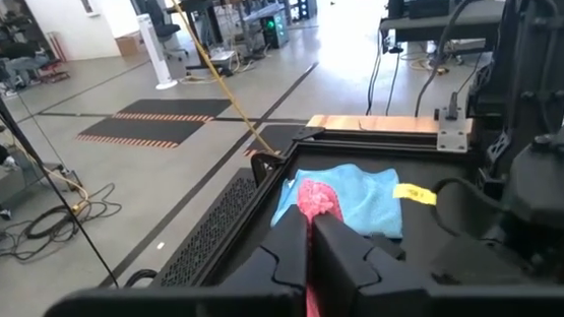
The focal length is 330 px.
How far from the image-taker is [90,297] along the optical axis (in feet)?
0.112

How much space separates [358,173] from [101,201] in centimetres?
250.7

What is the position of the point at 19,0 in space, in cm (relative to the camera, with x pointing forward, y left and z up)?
(577.9, 467.2, 281.5)

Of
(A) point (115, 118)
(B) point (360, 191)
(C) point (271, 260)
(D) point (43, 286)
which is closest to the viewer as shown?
(C) point (271, 260)

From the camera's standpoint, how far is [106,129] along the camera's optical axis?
12.444ft

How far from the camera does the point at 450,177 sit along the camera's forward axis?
0.581 metres

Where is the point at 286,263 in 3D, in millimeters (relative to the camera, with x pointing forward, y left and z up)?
(66, -1, -21)

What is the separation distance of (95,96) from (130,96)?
77.9cm

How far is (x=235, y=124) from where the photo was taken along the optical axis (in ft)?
10.802

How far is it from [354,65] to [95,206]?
324.0cm

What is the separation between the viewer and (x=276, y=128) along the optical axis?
3038 millimetres

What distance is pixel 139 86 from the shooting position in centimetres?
508.3

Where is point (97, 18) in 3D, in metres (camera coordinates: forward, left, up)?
(5.902, 3.353, 2.531)

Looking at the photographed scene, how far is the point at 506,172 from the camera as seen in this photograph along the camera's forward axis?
1.091 ft

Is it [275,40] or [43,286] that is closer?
[43,286]

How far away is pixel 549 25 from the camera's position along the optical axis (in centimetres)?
28.7

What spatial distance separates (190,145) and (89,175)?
36.57 inches

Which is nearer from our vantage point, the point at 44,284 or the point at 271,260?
the point at 271,260

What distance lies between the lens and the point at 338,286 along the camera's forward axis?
70 millimetres

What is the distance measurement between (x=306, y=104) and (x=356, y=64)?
45.65 inches

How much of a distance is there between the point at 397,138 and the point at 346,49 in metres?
4.350

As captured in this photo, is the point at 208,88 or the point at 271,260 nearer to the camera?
the point at 271,260

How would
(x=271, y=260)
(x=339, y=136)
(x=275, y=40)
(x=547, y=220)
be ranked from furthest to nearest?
1. (x=275, y=40)
2. (x=339, y=136)
3. (x=547, y=220)
4. (x=271, y=260)
